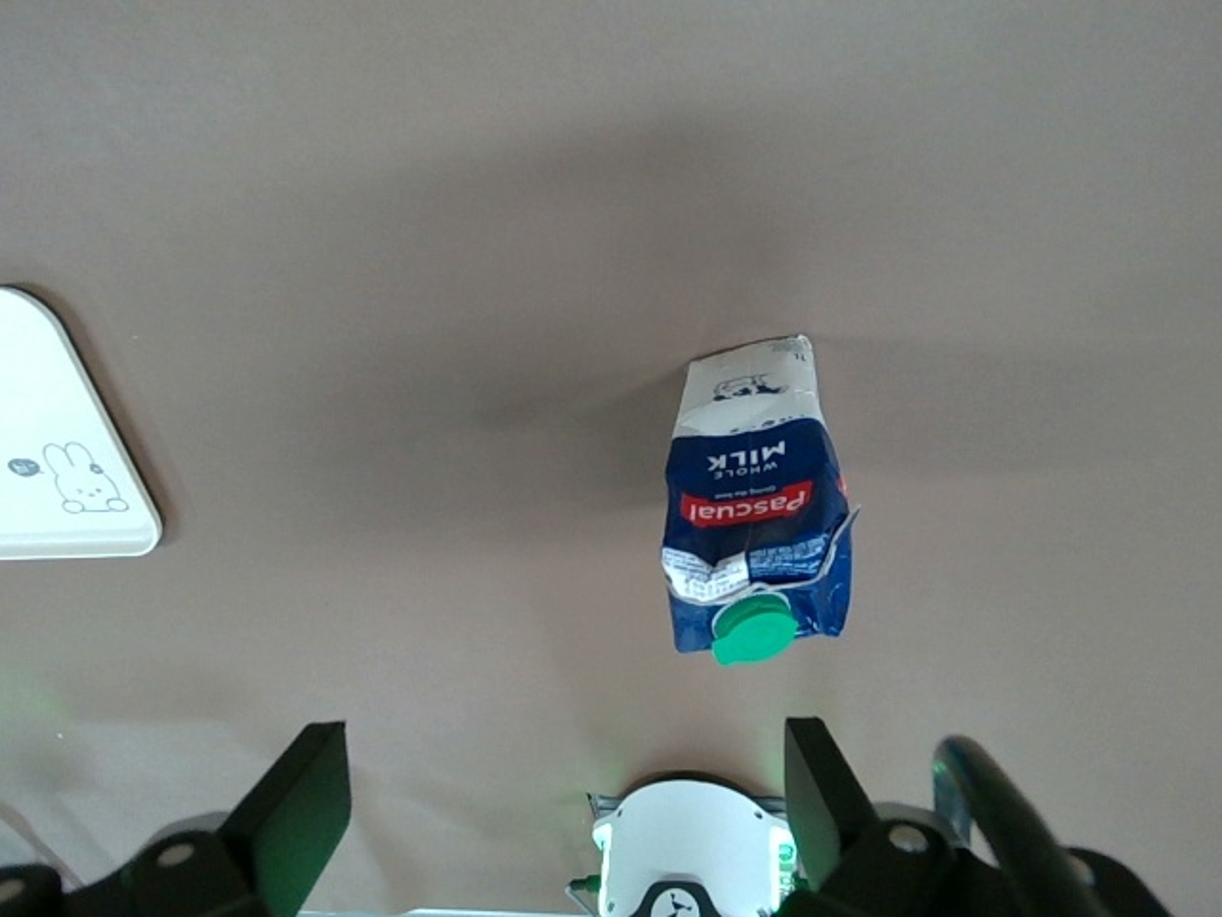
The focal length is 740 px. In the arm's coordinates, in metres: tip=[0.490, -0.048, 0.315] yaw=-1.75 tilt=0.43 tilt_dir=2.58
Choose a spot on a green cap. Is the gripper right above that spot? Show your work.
Green cap: pixel (753, 629)
Where the gripper would land: (681, 300)
Offset right in the image: about 0.047 m
Offset up in the image: about -0.068 m
Image right, in the arm's axes = (cos(yaw), sin(yaw)) = (cos(-1.75), sin(-1.75)) = (-0.178, -0.984)
Image up, in the arm's axes = (-sin(yaw), cos(yaw)) = (0.984, -0.178)
Move = offset right * image right + offset up * image up = 0.047 * (-0.178, -0.984) + (-0.068) * (0.984, -0.178) = (-0.075, -0.034) m
Target = tip + move = (0.490, -0.048) + (-0.075, -0.034) = (0.415, -0.082) m
Length of the move = sqrt((-0.075)^2 + (-0.034)^2) = 0.082 m
Lined up (within 0.02 m)? 0.082 >= 0.02, so no
